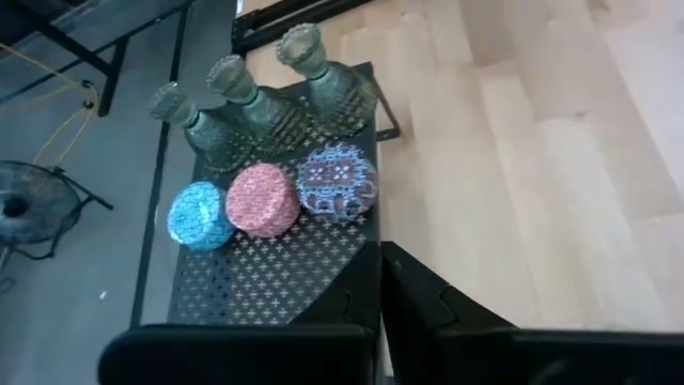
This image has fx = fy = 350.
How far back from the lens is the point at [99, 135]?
2236 millimeters or so.
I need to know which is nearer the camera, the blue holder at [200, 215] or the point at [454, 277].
The blue holder at [200, 215] is closer to the camera.
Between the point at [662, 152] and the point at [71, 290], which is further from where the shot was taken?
Looks like the point at [71, 290].
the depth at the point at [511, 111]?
415 millimeters, roughly.
